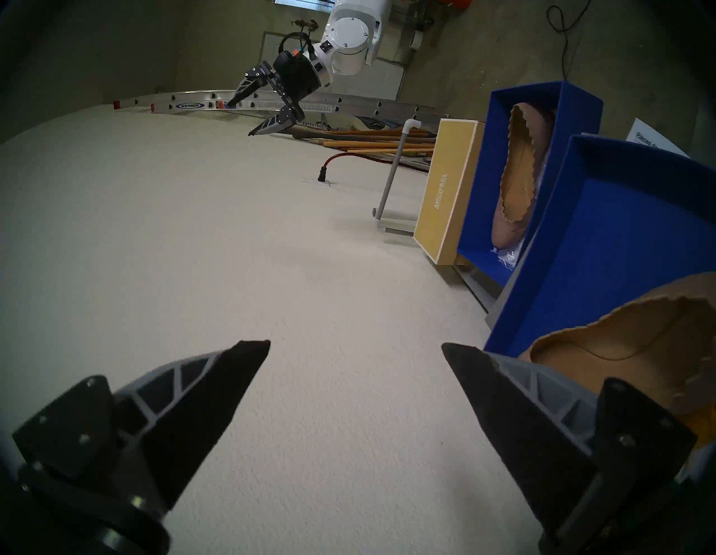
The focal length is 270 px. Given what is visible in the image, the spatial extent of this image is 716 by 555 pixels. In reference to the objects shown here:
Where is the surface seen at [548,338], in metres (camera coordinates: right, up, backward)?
(0.166, -0.055, -0.218)

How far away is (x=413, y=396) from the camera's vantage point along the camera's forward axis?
0.36 meters

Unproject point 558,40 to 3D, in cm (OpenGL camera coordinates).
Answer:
(117.7, 137.1, -118.5)

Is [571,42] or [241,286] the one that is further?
[571,42]

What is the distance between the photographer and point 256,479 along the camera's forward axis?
0.24 m

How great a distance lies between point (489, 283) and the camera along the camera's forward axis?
0.54 meters

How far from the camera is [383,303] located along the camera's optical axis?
522 mm

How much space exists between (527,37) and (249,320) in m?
2.34

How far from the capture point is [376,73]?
3.58m

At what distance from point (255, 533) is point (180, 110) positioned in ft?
7.86

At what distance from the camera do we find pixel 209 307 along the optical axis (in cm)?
40.5

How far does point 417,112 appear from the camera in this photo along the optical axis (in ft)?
6.63

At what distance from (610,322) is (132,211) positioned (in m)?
0.83

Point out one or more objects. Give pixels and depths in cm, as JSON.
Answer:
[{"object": "deep blue shoe box", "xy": [483, 186], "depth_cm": 48.2}]

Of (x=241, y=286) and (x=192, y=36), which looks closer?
(x=241, y=286)

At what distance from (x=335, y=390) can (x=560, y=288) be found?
28.1cm

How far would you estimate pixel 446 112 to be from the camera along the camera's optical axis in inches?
97.66

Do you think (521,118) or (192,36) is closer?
(521,118)
